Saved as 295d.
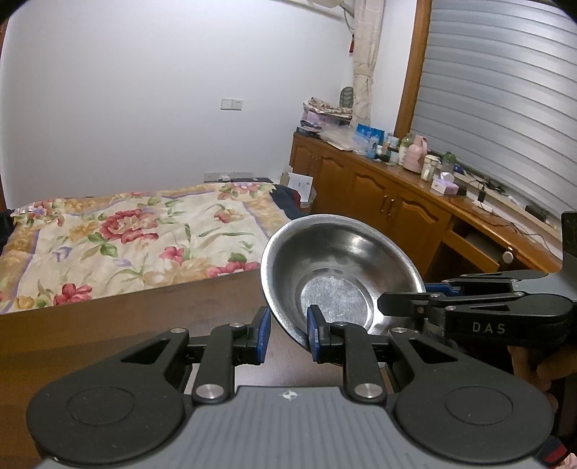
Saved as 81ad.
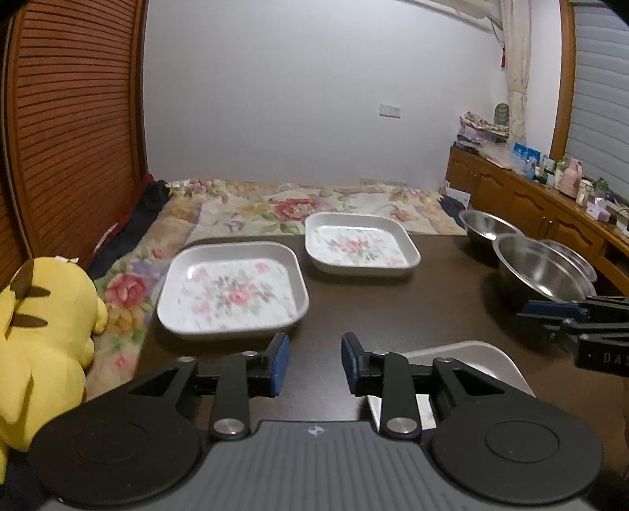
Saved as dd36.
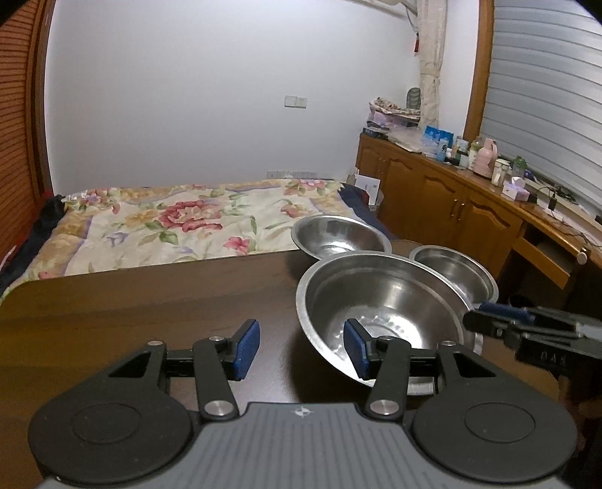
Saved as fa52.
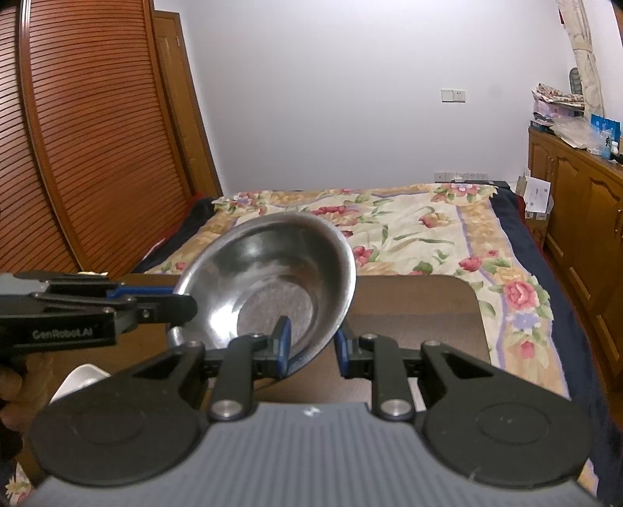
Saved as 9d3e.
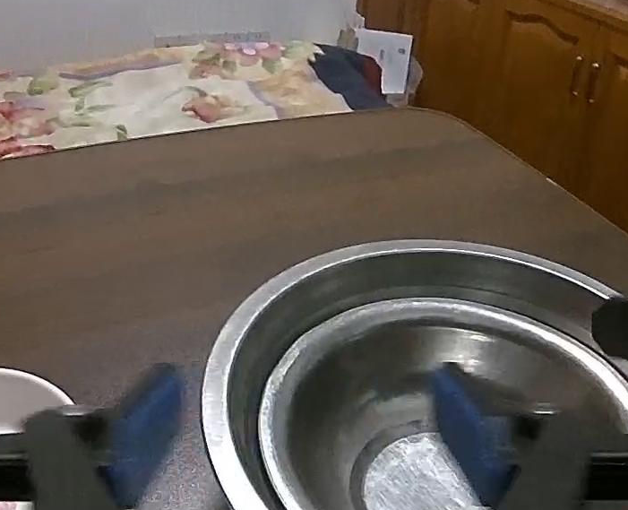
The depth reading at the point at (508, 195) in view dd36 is 1.1 m.
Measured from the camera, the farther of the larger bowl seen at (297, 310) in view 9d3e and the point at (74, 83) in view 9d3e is the point at (74, 83) in view 9d3e.
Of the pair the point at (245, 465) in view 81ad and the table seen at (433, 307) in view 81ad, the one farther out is the table seen at (433, 307) in view 81ad.
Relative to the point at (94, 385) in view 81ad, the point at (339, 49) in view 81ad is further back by 1.1 m.
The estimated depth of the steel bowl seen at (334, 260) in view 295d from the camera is 0.2 m.
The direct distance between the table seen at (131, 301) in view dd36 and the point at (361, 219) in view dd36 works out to 1.0 m.
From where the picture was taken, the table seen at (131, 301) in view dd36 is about 0.3 m away.
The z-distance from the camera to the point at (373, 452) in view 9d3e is 0.2 m.
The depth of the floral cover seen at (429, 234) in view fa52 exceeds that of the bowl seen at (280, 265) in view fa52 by 0.7 m.
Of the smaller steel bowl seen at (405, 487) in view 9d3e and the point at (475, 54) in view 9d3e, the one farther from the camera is the point at (475, 54) in view 9d3e.
